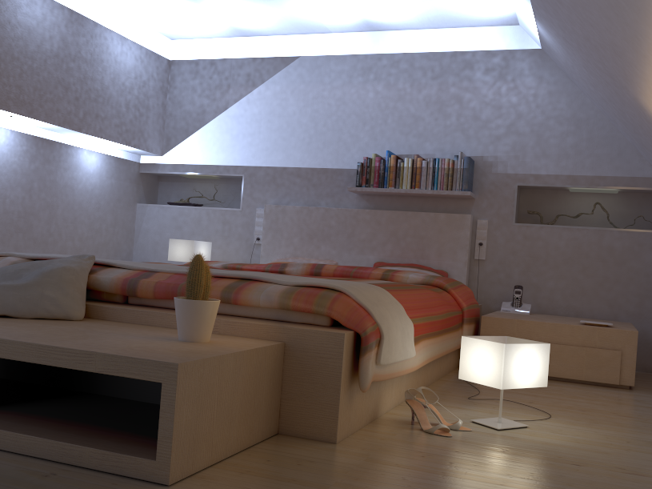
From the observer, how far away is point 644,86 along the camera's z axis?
3.41 meters

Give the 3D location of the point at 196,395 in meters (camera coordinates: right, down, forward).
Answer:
(-0.34, 0.39, 1.85)

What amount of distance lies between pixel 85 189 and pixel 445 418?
3825 millimetres

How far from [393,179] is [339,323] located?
9.13 ft

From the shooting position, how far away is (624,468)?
223 centimetres

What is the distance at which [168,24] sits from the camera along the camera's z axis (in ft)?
18.9

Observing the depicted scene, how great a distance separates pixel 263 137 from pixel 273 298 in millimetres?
3510

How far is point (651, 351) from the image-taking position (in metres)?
4.70

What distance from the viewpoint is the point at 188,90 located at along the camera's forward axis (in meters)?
6.09

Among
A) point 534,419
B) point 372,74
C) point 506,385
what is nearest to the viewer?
point 506,385

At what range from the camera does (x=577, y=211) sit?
5199mm

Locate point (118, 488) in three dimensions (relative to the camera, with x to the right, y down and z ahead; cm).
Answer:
(-50, 59, 171)

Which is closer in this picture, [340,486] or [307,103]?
[340,486]

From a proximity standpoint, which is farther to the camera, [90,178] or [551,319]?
[90,178]

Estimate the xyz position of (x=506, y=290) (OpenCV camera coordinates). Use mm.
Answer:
(1295, 327, 5061)

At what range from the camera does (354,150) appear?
552 centimetres

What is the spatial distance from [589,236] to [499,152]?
0.87 metres

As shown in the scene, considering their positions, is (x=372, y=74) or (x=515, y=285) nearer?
(x=515, y=285)

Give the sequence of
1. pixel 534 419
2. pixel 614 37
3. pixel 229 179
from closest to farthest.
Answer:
pixel 534 419, pixel 614 37, pixel 229 179

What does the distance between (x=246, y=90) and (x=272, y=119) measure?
1.16ft

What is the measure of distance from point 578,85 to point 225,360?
3821 millimetres

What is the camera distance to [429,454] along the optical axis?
7.32 feet

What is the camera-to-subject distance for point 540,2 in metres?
3.99
